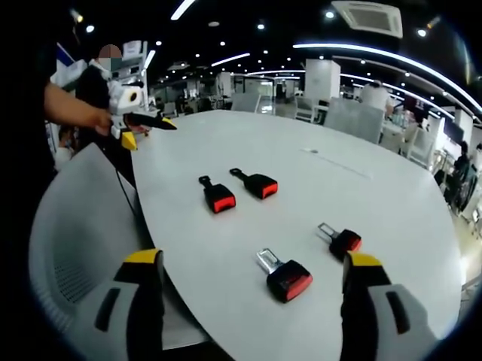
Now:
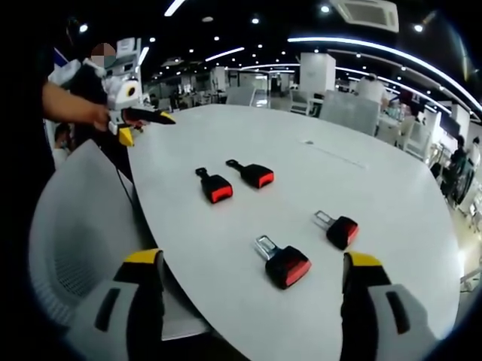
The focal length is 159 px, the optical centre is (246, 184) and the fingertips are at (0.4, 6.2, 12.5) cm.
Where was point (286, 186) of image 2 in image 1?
[290, 197]
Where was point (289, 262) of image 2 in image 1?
[291, 276]
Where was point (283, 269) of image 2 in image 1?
[284, 283]
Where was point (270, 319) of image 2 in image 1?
[269, 332]
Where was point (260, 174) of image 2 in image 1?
[264, 185]
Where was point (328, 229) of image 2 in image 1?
[331, 242]
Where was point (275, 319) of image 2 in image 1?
[274, 332]
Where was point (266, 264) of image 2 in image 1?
[268, 278]
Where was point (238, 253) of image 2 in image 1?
[239, 265]
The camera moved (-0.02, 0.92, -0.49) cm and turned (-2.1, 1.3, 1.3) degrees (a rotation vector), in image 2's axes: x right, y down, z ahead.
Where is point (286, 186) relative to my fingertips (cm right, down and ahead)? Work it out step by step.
Match in image 1: (290, 197)
Lens distortion: small
With the camera's turn undone = (290, 197) rotated by (2.1, -1.3, -1.3) degrees = (286, 190)
Shift in y = 190 - 186 = 4 px, too small to triangulate
Depth by eye ≈ 35.7 cm
Right of the camera ≈ 9.3 cm
Down from the camera ≈ 0.5 cm
From the fingertips = (right, down, depth) - fingertips = (9.3, 0.5, 35.7) - (0.4, 6.2, 12.5) = (8.9, -5.7, 23.2) cm
Between the fingers? no
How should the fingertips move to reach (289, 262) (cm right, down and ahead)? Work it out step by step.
Match in image 1: (291, 276)
Lens distortion: too large to triangulate
Depth by eye ≈ 18.0 cm
Right of the camera ≈ 5.5 cm
Down from the camera ≈ 9.8 cm
From the fingertips = (right, down, depth) - fingertips = (5.5, 9.8, 18.0) - (0.4, 6.2, 12.5) = (5.1, 3.6, 5.5) cm
Between the fingers? no
